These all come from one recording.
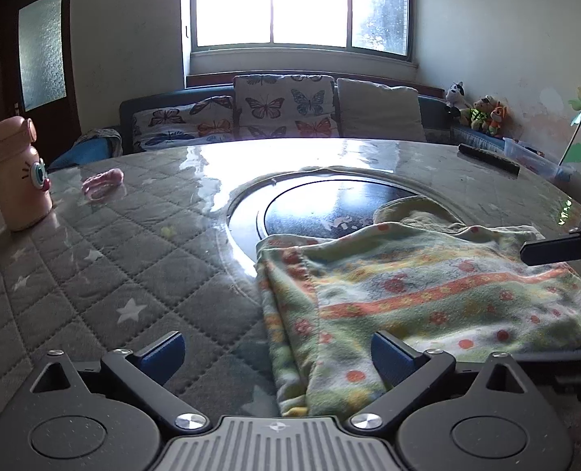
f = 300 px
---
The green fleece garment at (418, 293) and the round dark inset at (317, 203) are 18.4 cm apart.
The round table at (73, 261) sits 23.8 cm from the camera.
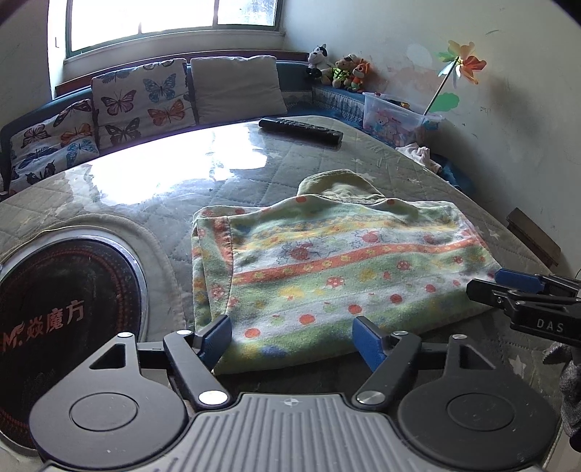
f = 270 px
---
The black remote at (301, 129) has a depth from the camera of 47.5 cm.
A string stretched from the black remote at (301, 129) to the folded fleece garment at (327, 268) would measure 36.4 cm.
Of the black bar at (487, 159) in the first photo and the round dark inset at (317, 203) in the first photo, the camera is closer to the round dark inset.
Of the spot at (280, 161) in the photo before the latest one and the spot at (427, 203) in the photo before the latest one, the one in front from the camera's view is the spot at (427, 203) in the photo before the latest one.
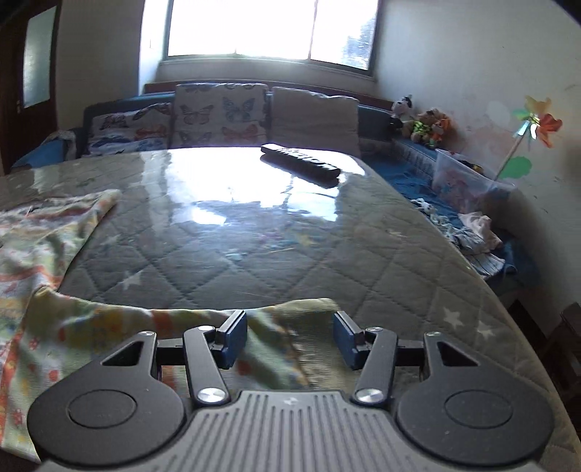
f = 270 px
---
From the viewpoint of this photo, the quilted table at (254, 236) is 26.5 cm away.
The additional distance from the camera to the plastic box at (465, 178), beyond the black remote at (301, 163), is 65.2 cm.
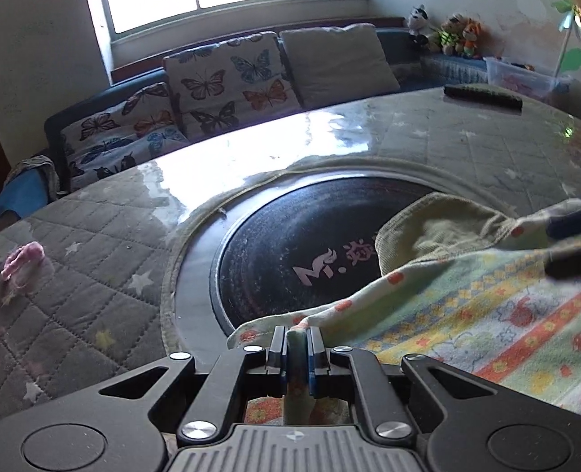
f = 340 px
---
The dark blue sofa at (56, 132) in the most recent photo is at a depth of 139.2 cm.
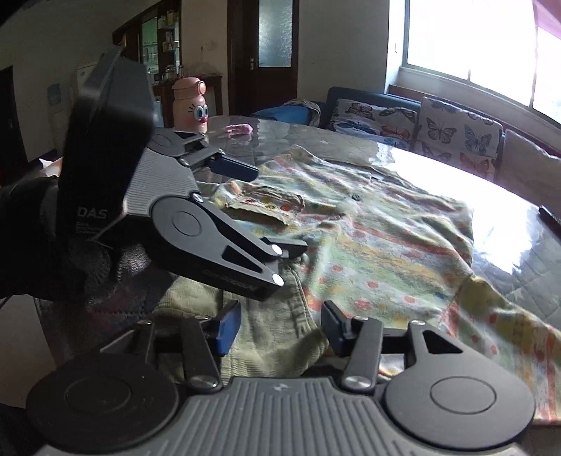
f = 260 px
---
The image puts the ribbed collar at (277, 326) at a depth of 17.2 cm.
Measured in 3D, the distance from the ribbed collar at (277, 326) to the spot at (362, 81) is 214.2 cm.
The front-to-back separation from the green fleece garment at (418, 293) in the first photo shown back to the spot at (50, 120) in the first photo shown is 150.8 cm.
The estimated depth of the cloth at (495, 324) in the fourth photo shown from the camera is 14.9 cm.
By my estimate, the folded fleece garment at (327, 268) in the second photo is 20.9 cm from the camera.
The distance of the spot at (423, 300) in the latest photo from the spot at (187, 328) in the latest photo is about 18.9 cm.
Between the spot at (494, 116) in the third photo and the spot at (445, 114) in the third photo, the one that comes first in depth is the spot at (494, 116) in the third photo.
